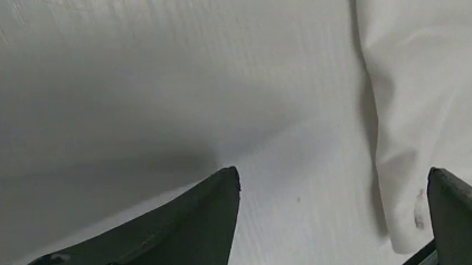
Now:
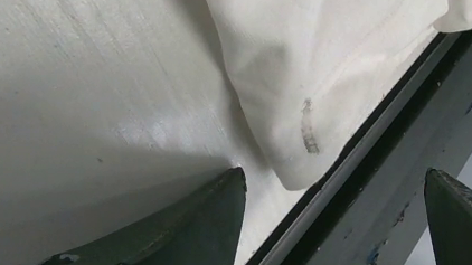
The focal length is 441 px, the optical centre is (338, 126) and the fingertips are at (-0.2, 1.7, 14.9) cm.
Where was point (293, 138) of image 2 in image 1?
[408, 213]
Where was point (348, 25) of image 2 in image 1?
[457, 144]
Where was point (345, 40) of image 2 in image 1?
[453, 154]
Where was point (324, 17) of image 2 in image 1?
[442, 137]
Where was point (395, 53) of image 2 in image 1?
out of view
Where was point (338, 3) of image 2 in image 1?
[452, 129]
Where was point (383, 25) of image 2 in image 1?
out of view
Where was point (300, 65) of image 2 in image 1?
[422, 166]
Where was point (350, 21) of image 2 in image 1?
[458, 142]
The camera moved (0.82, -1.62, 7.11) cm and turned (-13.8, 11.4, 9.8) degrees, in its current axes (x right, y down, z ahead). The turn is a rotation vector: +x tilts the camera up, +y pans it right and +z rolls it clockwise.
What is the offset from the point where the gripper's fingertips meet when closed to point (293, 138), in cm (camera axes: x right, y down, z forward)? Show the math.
Match in image 1: (408, 213)
Lens distortion: small
Corrected for the turn = (408, 213) rotated by (13.8, -11.4, -9.8) degrees = (324, 100)
Shift in y = 100 - 138 = -38 px
Pixels from centre = 100 - 126 = -26 px
Depth = (focal length × move down - pixels from centre × move ahead) / shift = (441 × (-1.62) - (-26) × 7.11) / (-38) = (-714.42 - (-184.86)) / (-38) = -529.56 / (-38) = 13.9 cm
Right of the camera = (x - centre x) × depth / focal length = (293 - 338) × 13.9 / 441 = -1.4 cm
Down from the camera = (y - centre y) × depth / focal length = (138 - 126) × 13.9 / 441 = 0.4 cm
From the fingertips = (right, down, depth) - fingertips = (-1.4, 0.4, 13.9) - (-0.2, 1.7, 14.9) = (-1.2, -1.3, -1.0) cm
Between the fingers? maybe
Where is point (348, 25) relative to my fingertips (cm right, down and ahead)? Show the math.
Match in image 1: (457, 144)
Lens distortion: small, but the parallax is too slight for a reliable depth
Depth by eye ≈ 15.6 cm
Right of the camera = (x - centre x) × depth / focal length = (348 - 338) × 15.6 / 441 = 0.4 cm
Down from the camera = (y - centre y) × depth / focal length = (25 - 126) × 15.6 / 441 = -3.6 cm
From the fingertips = (right, down, depth) - fingertips = (0.4, -3.6, 15.6) - (-0.2, 1.7, 14.9) = (0.6, -5.3, 0.7) cm
Between the fingers? no
